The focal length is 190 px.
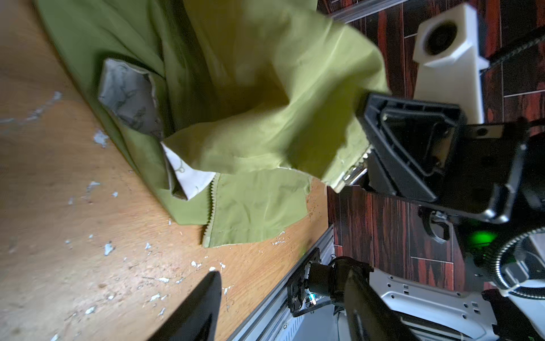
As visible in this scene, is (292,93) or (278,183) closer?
(292,93)

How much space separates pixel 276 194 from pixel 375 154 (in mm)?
217

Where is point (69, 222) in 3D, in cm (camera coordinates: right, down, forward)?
(-14.3, 3.0, 12.8)

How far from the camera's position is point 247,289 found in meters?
0.290

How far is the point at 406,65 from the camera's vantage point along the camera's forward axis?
2.065 ft

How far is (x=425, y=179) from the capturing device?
0.413 feet

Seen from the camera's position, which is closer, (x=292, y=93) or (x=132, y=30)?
(x=292, y=93)

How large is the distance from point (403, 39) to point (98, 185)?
2.766 ft

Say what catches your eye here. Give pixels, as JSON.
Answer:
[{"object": "cloth", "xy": [250, 88]}]

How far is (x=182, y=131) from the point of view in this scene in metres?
0.132

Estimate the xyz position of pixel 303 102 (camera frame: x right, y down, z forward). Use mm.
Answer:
(14, -41, 117)

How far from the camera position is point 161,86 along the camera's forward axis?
15.4 centimetres

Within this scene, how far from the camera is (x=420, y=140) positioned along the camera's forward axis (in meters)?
0.137

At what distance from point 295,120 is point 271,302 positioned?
1.099 ft

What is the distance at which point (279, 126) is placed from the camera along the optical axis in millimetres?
117

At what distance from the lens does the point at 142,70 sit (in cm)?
14.6

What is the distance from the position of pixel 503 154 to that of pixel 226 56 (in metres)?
0.185
